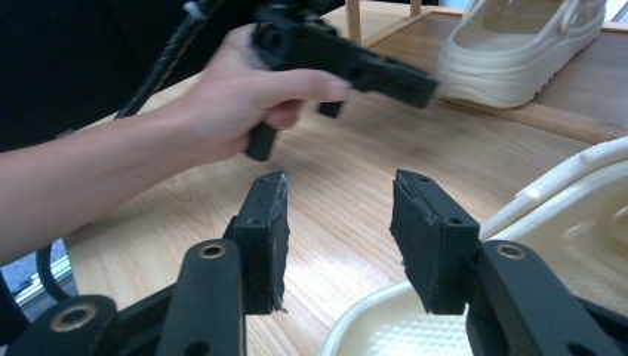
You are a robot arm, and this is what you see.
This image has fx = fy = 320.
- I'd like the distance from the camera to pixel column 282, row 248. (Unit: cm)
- Depth: 8.8 centimetres.
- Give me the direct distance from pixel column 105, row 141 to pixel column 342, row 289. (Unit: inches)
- Best guess: 7.5 inches.
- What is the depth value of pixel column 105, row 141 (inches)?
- 8.8 inches from the camera.
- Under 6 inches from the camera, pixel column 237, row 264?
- Yes.
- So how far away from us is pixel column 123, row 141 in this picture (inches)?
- Approximately 8.8 inches.
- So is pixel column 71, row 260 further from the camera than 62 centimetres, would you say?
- No.
